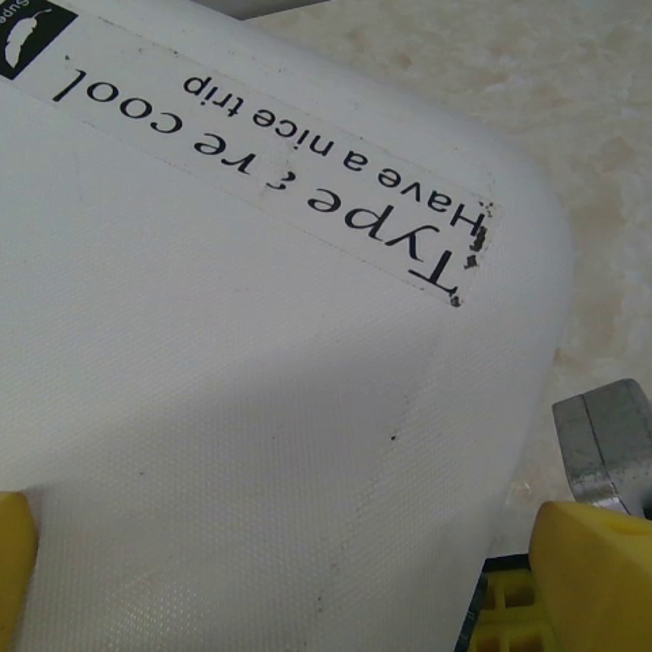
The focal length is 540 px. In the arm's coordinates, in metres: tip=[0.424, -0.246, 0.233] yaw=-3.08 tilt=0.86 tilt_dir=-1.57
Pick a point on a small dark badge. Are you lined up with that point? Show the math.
Small dark badge: at (21, 27)
Going straight down, the gripper lands at: (281, 527)
Gap right in the image ≈ -0.070 m
Gap up in the image ≈ 0.123 m
Image right, in the arm's axes = (cos(yaw), sin(yaw)) = (cos(-3.08), sin(-3.08)) = (-0.998, -0.062)
Image up, in the arm's axes = (-sin(yaw), cos(yaw)) = (0.062, -0.998)
Move = gap right * image right + gap up * image up = -0.070 * (-0.998, -0.062) + 0.123 * (0.062, -0.998) = (0.077, -0.118) m
Goal = tip + move = (0.424, -0.246) + (0.077, -0.118) = (0.501, -0.364) m
Distance to move = sqrt(0.077^2 + (-0.118)^2) = 0.141 m
Lined up (within 0.02 m)? 0.141 >= 0.02, so no
